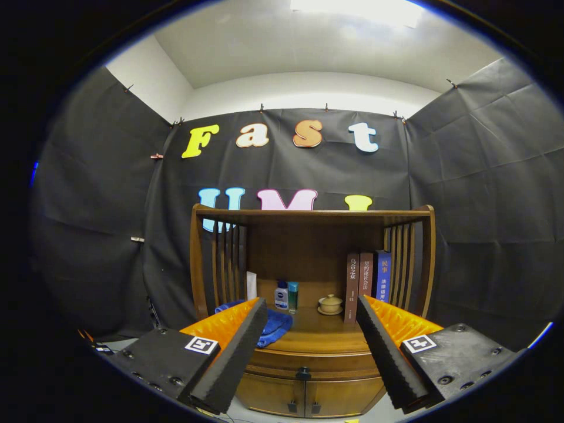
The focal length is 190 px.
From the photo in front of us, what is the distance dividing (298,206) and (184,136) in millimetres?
1204

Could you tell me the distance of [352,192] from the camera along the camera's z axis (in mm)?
1085

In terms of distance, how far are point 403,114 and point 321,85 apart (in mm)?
825

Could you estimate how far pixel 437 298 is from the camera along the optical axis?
2.162ft

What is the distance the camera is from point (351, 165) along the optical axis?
3.696ft

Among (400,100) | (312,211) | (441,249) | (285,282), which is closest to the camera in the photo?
(312,211)

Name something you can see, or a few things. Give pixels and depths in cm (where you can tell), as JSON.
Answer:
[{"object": "desk", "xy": [321, 338], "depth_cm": 40.7}, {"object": "wooden cabinet", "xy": [309, 375]}]

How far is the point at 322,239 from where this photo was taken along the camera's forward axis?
70.3 cm

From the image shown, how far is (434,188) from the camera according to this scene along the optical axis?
84.6 cm

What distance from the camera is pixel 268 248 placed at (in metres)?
0.744

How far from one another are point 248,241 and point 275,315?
1.215ft

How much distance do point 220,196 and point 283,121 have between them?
30.02 inches

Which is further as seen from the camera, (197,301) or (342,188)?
(342,188)

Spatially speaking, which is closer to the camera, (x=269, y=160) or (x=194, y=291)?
(x=194, y=291)

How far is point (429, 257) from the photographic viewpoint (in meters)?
0.317

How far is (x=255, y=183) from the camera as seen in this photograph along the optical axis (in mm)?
1186

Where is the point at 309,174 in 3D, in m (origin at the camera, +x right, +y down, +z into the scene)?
(0.162, -0.263, 1.151)

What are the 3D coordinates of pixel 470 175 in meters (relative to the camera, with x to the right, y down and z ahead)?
(0.923, -0.231, 0.591)
